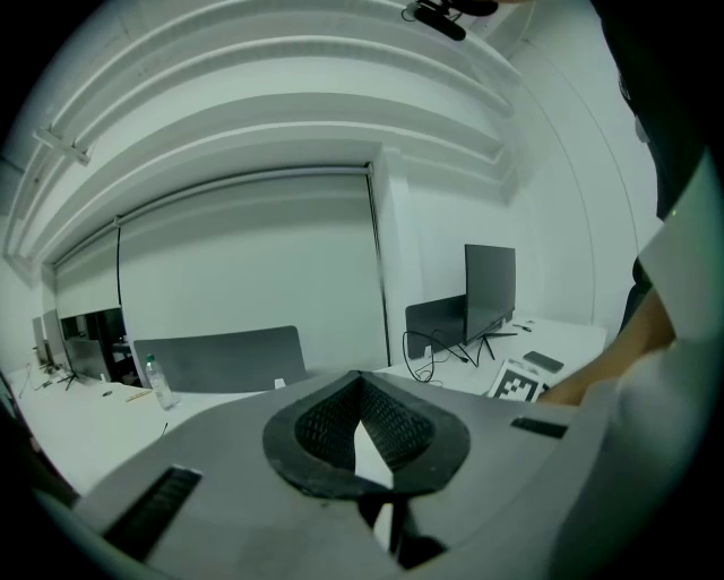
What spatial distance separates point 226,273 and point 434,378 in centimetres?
105.2

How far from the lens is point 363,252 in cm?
90.3

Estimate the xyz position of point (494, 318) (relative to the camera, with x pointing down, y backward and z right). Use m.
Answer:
(0.145, -0.658, 0.633)

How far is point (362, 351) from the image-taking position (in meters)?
0.915

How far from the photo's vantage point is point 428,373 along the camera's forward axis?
58.8cm

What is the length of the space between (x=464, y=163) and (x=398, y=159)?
0.512 meters

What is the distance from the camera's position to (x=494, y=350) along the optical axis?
0.622 m

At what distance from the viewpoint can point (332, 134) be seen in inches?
25.00

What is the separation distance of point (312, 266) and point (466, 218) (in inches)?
35.28

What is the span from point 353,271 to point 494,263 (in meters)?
0.679

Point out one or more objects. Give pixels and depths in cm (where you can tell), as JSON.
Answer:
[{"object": "bottle", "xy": [160, 386]}, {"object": "dark monitor", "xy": [489, 289], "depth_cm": 60.5}]

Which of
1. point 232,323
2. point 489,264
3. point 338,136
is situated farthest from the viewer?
point 232,323

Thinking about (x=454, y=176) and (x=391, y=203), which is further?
(x=454, y=176)

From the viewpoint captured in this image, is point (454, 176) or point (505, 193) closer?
point (454, 176)

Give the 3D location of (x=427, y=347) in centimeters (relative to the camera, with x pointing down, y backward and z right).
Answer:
(26.3, -69.9, 30.4)

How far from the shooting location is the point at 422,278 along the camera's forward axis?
0.761m

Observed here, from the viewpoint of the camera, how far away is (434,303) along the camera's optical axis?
697 millimetres

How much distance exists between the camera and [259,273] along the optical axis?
30.85 inches
